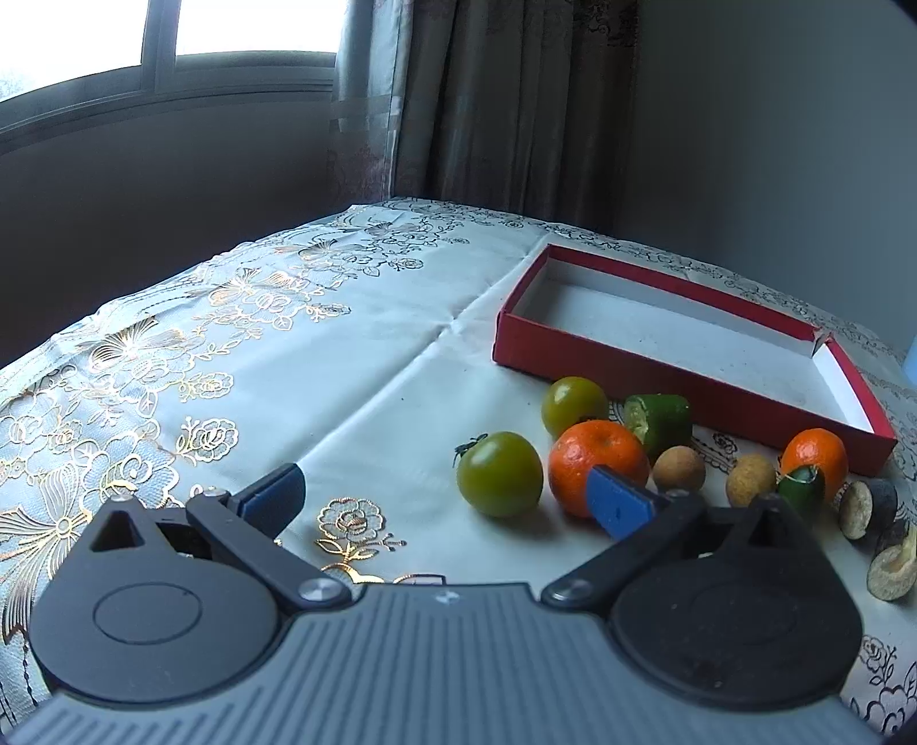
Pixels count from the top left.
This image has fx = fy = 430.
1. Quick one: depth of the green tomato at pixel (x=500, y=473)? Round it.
16 centimeters
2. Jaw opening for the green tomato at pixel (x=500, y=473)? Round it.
3 centimeters
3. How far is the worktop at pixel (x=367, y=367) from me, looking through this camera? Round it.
25 centimeters
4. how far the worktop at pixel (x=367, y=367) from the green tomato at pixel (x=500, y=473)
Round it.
12 centimeters
